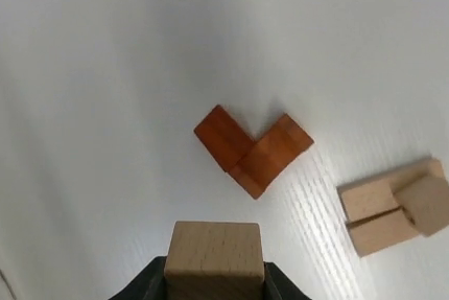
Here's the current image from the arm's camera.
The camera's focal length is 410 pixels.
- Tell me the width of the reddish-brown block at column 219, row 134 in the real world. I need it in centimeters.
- Looks like 2.8 centimeters.
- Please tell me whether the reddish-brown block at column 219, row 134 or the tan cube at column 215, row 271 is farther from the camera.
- The reddish-brown block.
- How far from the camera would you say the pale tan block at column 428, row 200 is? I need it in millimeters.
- That's 273 millimeters.
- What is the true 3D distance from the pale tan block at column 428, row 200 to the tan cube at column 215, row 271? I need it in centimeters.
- Just about 21.0 centimeters.
